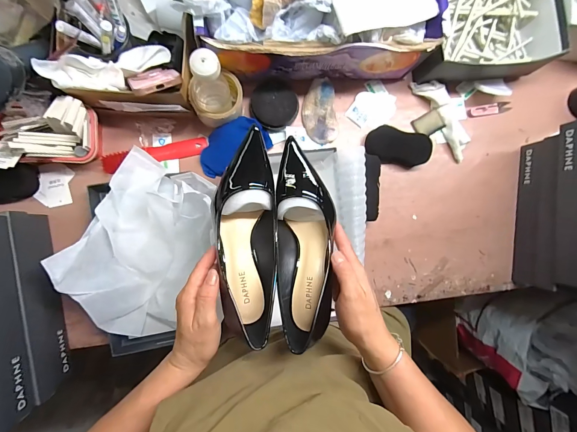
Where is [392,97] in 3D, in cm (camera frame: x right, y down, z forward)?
(21.5, -24.7, 62.3)

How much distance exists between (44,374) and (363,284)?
518mm

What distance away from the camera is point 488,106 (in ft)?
2.122

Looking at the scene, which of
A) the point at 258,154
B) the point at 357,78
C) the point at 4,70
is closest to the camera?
the point at 258,154

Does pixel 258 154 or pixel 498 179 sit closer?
pixel 258 154

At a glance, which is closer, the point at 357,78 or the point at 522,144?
the point at 357,78

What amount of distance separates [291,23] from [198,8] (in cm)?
14.2

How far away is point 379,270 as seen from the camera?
0.622 metres

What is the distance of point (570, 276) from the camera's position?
1.727 ft

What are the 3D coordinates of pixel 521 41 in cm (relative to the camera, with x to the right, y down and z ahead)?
(47.9, -35.9, 61.9)

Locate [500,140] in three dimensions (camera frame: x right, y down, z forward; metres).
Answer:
(0.456, -0.163, 0.651)

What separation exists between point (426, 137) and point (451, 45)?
0.195 meters

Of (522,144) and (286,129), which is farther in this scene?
(522,144)

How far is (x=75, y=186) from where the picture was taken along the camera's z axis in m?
0.558

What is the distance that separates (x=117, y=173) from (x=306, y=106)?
1.211 ft

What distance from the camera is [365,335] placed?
13.36 inches

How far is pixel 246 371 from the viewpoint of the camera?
330 millimetres

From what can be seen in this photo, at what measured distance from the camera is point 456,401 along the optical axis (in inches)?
45.70

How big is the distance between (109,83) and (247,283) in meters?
0.389

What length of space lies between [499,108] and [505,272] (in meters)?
0.354

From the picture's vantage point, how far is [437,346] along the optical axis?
3.448ft

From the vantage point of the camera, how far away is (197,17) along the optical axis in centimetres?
43.4

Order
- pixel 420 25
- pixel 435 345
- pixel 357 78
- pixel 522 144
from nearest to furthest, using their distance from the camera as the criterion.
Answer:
pixel 420 25 < pixel 357 78 < pixel 522 144 < pixel 435 345
